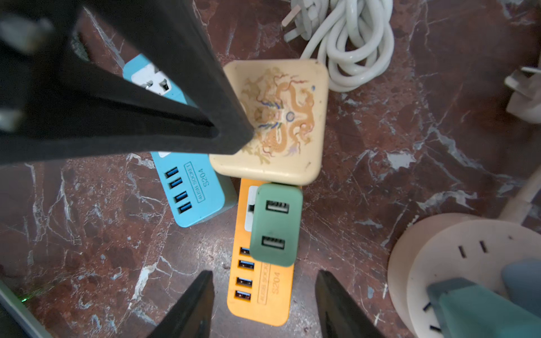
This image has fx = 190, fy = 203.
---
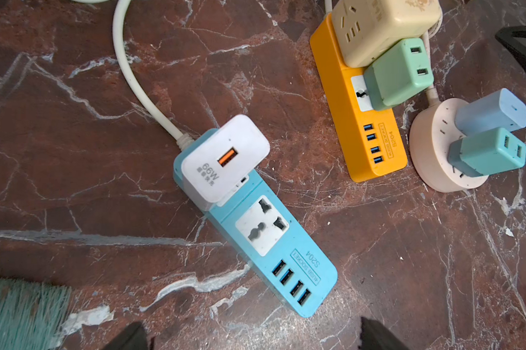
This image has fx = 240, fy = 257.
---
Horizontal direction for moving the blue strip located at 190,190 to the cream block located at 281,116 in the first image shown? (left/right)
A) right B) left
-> A
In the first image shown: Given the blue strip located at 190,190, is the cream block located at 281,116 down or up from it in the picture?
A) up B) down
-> A
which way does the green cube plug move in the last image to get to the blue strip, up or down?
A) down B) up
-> A
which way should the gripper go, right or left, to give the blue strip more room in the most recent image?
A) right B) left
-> B
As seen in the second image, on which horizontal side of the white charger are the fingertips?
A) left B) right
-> B
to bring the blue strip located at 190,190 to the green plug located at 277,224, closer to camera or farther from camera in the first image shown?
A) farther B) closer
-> B
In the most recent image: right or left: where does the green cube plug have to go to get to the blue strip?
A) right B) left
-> B
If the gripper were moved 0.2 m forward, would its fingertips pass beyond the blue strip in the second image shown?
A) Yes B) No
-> A
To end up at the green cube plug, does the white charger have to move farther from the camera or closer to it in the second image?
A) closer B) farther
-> B
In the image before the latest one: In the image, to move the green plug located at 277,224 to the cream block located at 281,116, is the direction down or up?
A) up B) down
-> A
